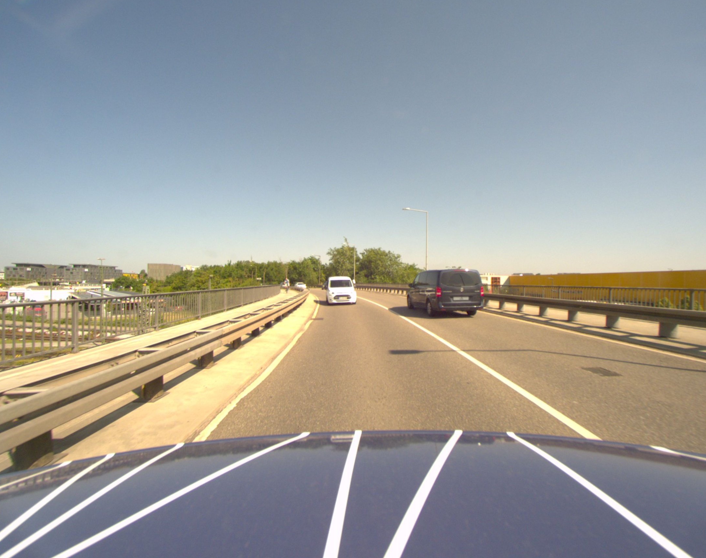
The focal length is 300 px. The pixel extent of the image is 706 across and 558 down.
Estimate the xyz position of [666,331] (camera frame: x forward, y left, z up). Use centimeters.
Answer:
(617, -669, -111)

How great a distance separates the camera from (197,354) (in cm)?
411

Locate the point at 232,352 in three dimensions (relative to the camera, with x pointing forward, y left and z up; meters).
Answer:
(6.13, 2.47, -1.51)

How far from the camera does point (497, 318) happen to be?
9.29 meters

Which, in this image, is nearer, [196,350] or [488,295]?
[196,350]

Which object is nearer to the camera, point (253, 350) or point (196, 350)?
point (196, 350)

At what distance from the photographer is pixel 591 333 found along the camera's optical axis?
7.67m

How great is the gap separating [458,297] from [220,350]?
7022mm

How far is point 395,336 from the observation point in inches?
334

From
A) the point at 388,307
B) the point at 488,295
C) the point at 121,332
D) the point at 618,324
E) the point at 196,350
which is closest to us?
the point at 196,350

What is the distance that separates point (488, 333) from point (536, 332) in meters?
1.36

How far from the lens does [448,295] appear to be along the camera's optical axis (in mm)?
9553

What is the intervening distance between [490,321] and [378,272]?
48.4m

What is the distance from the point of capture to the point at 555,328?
859 cm

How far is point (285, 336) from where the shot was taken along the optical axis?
856 centimetres

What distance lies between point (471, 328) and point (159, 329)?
9.04m

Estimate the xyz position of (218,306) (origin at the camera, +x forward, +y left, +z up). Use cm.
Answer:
(1195, 534, -109)

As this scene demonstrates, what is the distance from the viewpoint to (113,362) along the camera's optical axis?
222 inches

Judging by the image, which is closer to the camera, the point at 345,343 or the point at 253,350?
the point at 253,350

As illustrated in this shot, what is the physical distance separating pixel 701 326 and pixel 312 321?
10.6 metres

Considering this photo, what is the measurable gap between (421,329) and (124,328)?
7839 millimetres

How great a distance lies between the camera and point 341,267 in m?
65.0

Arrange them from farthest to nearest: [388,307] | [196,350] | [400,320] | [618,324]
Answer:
1. [388,307]
2. [400,320]
3. [618,324]
4. [196,350]
